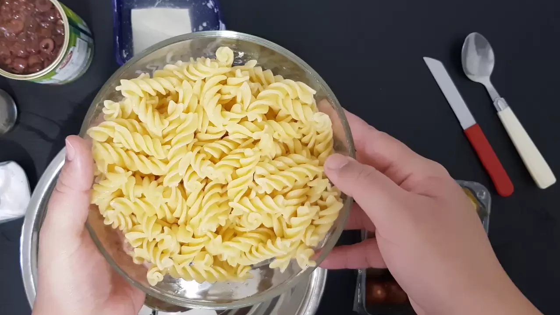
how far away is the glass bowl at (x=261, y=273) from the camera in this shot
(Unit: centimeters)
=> About 43.5 cm.
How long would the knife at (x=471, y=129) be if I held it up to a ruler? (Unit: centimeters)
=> 15.9 cm, roughly.
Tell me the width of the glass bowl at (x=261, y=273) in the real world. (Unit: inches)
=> Around 8.7 in, I'd say.
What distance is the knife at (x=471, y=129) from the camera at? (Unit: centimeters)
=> 51.8 cm, roughly.
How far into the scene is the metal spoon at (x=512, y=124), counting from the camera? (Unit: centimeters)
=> Close to 51.9 cm.
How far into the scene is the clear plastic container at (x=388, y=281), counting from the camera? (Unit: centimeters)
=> Roughly 50.5 cm.
